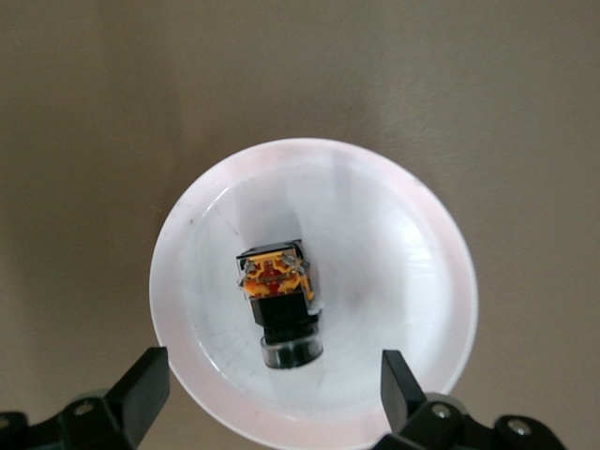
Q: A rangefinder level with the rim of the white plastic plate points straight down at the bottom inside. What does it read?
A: roughly 1.4 centimeters
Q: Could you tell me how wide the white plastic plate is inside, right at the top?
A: roughly 17.8 centimeters
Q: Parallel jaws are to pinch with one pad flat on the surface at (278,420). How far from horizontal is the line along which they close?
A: roughly 53°
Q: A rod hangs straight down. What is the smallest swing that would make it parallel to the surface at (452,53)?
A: roughly 90°
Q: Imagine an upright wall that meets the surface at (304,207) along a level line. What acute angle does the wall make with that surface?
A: roughly 85°
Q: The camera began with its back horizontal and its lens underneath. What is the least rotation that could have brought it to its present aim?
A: roughly 12°
